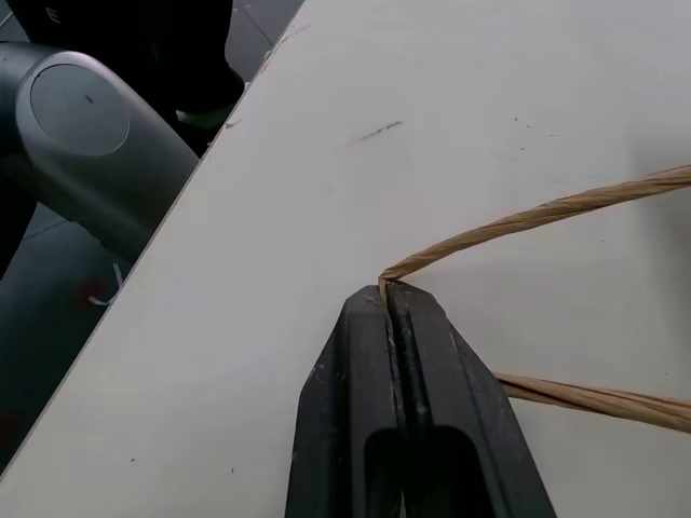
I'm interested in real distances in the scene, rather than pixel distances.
How far from pixel <510, 391> is pixel <510, 139>? Answer: 7.5 centimeters
how much behind pixel <347, 268> is pixel <42, 57> Answer: 13.7 centimeters
Need the farther of pixel <510, 139> and pixel <510, 391> from the camera. Answer: pixel <510, 139>
Tell me which of pixel <437, 396> and pixel <520, 116> is more distant from the lens. Answer: pixel <520, 116>
